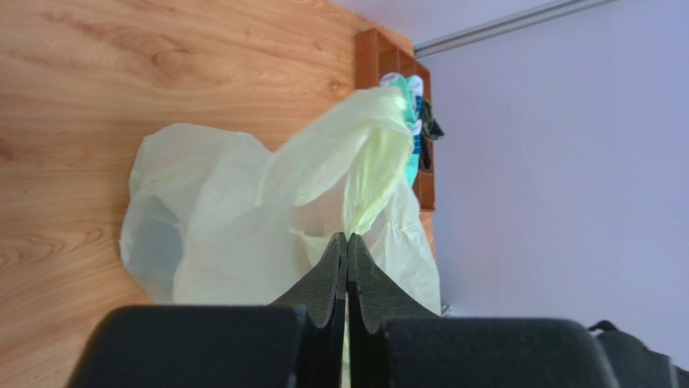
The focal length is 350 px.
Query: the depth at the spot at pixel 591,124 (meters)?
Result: 0.763 m
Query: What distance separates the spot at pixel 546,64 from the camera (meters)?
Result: 0.794 m
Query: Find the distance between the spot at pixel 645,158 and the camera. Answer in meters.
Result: 0.722 m
